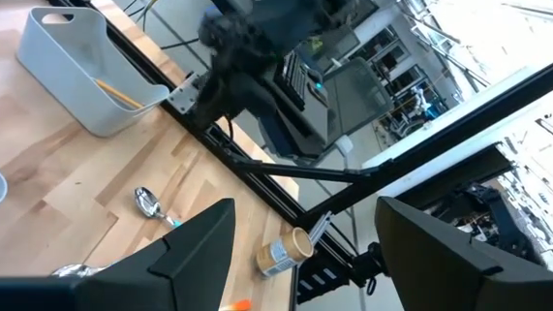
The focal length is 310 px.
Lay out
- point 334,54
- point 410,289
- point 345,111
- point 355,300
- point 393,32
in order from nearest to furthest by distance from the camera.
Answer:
1. point 410,289
2. point 345,111
3. point 355,300
4. point 334,54
5. point 393,32

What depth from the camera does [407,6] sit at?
4.747 metres

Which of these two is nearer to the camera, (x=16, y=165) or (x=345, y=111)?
(x=16, y=165)

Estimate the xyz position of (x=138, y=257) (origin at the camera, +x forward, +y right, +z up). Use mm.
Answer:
(66, -29, -21)

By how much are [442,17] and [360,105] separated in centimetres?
367.5

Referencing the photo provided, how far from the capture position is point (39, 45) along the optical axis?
44.5 cm

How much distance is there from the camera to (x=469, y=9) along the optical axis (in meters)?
4.461

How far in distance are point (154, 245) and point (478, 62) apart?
5.533 meters

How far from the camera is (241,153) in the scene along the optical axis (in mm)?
767

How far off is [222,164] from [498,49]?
506.9 centimetres

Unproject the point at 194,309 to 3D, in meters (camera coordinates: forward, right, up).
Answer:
(0.070, -0.018, -0.035)

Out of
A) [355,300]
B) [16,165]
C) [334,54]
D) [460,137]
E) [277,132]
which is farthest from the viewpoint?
[334,54]

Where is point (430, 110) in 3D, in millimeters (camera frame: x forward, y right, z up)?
(4797, 2375, 688)

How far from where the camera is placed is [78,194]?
0.423 metres

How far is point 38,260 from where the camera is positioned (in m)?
0.347

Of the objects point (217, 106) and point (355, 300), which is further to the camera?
point (355, 300)

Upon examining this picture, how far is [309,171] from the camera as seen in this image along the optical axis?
2.343 ft

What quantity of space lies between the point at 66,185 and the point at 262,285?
374 millimetres

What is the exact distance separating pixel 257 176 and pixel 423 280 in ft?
2.282

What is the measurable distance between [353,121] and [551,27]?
361.8 centimetres

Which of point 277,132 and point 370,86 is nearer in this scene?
point 277,132

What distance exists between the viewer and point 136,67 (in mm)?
667

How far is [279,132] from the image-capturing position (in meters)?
1.876
